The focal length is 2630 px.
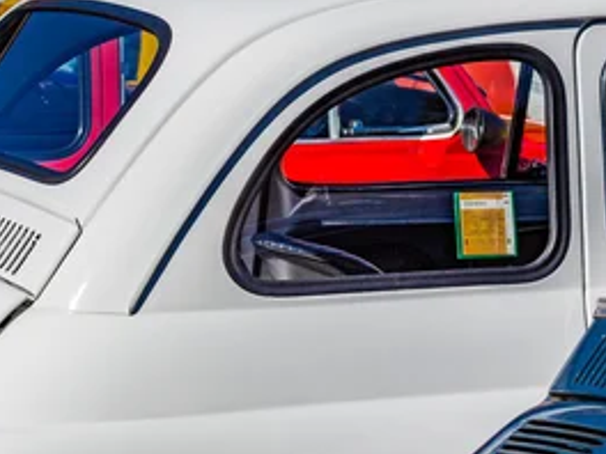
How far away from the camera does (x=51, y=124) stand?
5674 mm

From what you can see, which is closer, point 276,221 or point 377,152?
point 276,221

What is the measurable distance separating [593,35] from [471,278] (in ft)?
1.98

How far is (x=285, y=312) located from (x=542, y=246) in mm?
628

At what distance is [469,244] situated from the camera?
5426 mm

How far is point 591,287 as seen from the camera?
17.7ft

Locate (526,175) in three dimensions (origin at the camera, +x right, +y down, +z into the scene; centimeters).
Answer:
(48, -11, 562)

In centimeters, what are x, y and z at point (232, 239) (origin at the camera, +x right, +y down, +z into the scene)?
(-14, 2, 511)

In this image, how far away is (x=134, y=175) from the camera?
5.10 metres

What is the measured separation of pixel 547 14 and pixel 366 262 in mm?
640

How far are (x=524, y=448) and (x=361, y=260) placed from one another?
1.25 m

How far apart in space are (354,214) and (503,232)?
0.33 meters

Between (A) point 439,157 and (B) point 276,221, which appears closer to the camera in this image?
(B) point 276,221

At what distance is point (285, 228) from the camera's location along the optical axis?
5.32 meters

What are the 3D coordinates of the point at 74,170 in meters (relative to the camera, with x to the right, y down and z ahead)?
(-0.45, -0.11, 5.22)

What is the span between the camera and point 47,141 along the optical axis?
5.57 metres

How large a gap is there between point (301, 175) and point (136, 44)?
17.4 inches

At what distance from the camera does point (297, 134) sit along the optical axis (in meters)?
5.21

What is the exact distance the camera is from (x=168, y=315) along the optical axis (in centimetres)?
499

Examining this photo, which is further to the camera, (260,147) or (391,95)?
(391,95)

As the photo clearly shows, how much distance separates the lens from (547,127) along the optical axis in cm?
546
